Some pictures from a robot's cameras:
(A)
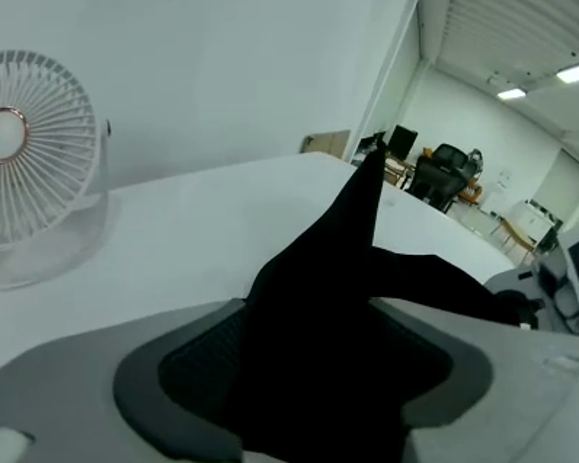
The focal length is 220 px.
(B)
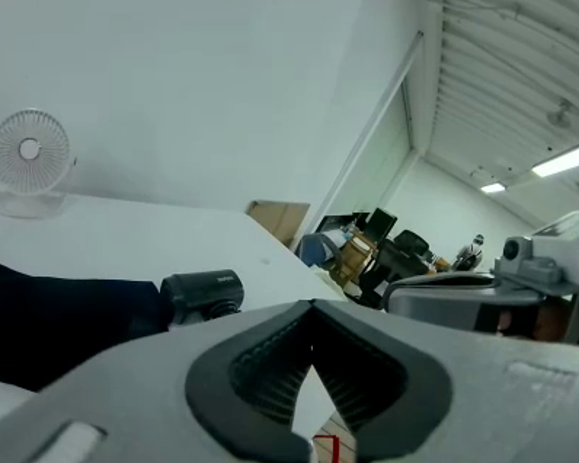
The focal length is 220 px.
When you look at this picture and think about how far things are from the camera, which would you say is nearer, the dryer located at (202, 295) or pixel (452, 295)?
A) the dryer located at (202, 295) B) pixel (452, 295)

B

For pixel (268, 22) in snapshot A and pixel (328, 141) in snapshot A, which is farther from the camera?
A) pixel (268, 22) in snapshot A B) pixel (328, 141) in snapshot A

B

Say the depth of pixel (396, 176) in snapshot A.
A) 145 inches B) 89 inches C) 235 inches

B

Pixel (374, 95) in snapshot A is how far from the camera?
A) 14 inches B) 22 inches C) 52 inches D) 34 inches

C

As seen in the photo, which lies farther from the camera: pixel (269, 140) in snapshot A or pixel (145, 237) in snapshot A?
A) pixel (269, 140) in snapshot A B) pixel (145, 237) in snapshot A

A

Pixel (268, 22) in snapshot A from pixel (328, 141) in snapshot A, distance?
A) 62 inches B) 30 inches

B

